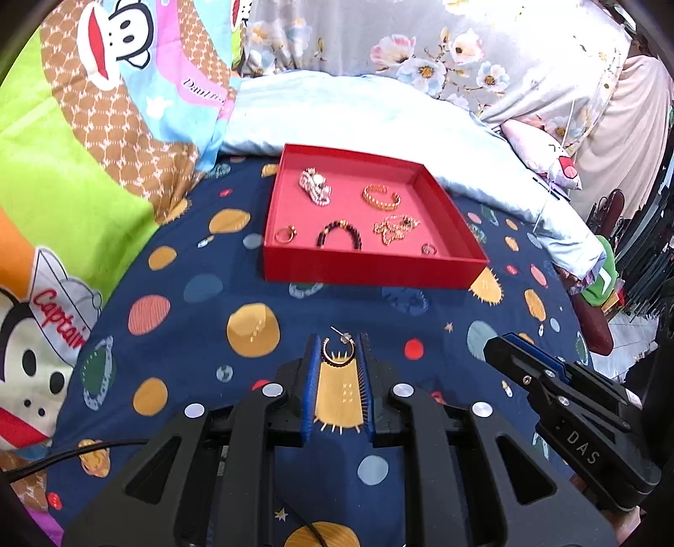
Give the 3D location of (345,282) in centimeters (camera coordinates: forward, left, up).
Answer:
(25.8, -0.8, -0.9)

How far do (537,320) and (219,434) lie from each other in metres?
0.39

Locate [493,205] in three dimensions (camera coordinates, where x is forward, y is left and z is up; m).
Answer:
(0.467, -0.332, 0.144)

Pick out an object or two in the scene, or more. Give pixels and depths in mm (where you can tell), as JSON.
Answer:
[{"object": "planet-print sheet", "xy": [176, 320], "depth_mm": 198}, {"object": "chain", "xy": [394, 226]}, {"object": "gold cuff", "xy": [381, 196], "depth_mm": 390}, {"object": "bead bracelet", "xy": [340, 233]}]

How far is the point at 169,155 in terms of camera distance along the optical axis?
0.29 meters

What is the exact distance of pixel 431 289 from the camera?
0.916 feet

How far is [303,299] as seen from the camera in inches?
9.49

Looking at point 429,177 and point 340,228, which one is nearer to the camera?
point 340,228

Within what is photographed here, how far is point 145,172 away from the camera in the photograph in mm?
256

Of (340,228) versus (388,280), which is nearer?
(388,280)

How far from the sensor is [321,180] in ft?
1.22

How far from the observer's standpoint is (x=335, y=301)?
0.25 m

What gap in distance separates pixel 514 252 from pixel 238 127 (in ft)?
1.81

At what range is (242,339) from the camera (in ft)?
0.67

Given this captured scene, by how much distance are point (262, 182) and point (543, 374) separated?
1.297ft

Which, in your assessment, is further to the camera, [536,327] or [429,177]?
[429,177]

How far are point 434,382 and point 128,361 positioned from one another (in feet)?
0.90

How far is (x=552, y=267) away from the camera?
15.41 inches
